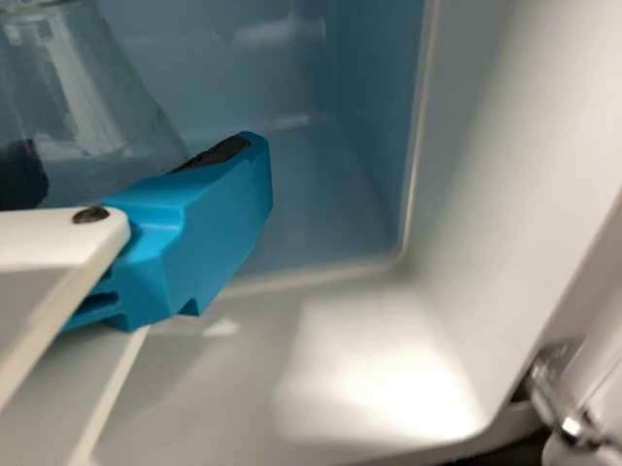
### If I'm looking through this camera, how far away is the spot at (179, 443)?
about 0.142 m

### what's the real distance the spot at (556, 276) to the spot at (151, 80)
about 0.236 m

### Would the spot at (556, 276) be more than 0.07 m from the camera in this shot?
yes

### Estimate depth: the spot at (311, 308).
about 0.177 m

### Any idea how far the spot at (179, 443) is from the spot at (523, 149)?
about 0.135 m

### Which of the spot at (523, 149) or the spot at (151, 80) is the shorter distance from the camera?
the spot at (523, 149)

### Depth reading at the spot at (309, 133)?
about 0.271 m

### The spot at (309, 133) is how far from the spot at (311, 308)?
about 0.134 m

